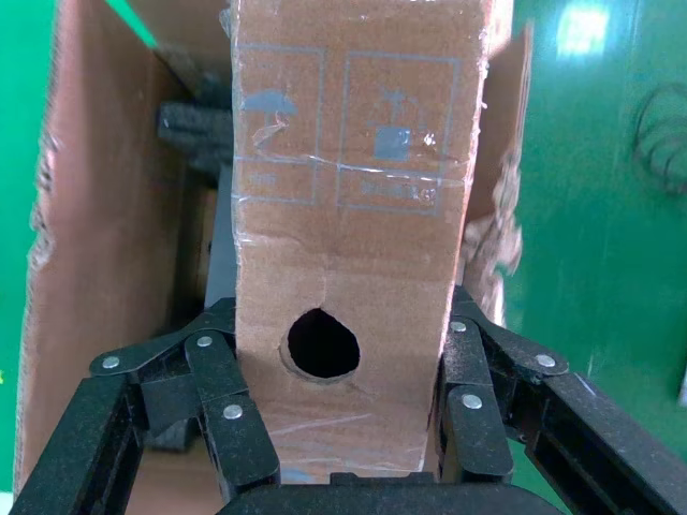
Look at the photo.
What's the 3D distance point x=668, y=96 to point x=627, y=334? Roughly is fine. 25 centimetres.
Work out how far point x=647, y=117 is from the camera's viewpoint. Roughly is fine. 49 centimetres.
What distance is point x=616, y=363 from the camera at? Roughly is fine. 52 centimetres.
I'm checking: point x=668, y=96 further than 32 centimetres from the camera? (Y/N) Y.
